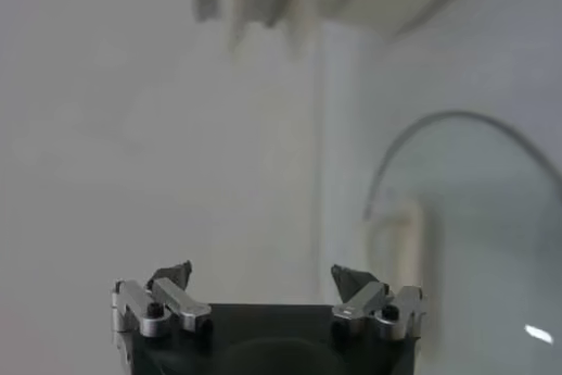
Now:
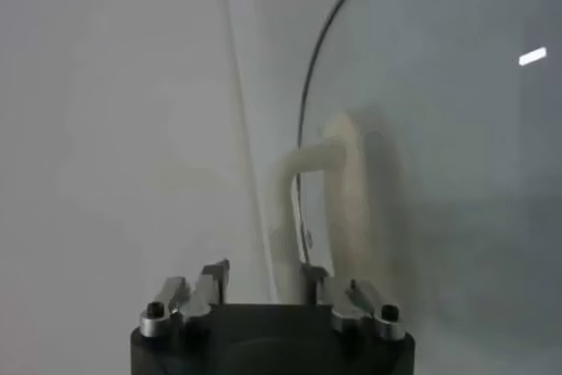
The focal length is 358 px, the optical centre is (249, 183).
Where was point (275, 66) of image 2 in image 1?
[361, 121]
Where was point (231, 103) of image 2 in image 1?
[311, 130]
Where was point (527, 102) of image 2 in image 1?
[525, 225]
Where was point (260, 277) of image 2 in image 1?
[312, 275]
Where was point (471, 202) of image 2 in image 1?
[487, 267]
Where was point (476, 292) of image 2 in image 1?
[480, 319]
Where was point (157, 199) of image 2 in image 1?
[240, 199]
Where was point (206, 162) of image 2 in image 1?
[283, 175]
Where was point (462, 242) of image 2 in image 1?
[477, 288]
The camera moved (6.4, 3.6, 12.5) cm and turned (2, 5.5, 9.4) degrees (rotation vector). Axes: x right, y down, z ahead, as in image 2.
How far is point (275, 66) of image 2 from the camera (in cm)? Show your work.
Match in image 1: (361, 121)
Lens distortion: small
Without the rotation = (361, 121) rotated by (-2, -5.5, -9.4) degrees = (314, 121)
Shift in y = 121 - 66 = 55 px
Pixels from centre = 121 - 183 = -62 px
Depth = (focal length * move down - pixels from centre * move ahead) / shift = (358 * 3.6 - (-62) * 12.5) / 55 = (1288.8 - (-775)) / 55 = 2063.8 / 55 = 37.5 cm
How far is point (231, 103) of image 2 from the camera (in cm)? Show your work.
Match in image 1: (311, 130)
Lens distortion: small
Without the rotation = (311, 130) rotated by (-2, -5.5, -9.4) degrees = (268, 137)
Shift in x = 268 - 231 = 37 px
Pixels from centre = 268 - 249 = 19 px
Depth = (focal length * move right - pixels from centre * move ahead) / shift = (358 * 6.4 - 19 * 12.5) / 37 = (2291.2 - 237.5) / 37 = 2053.7 / 37 = 55.5 cm
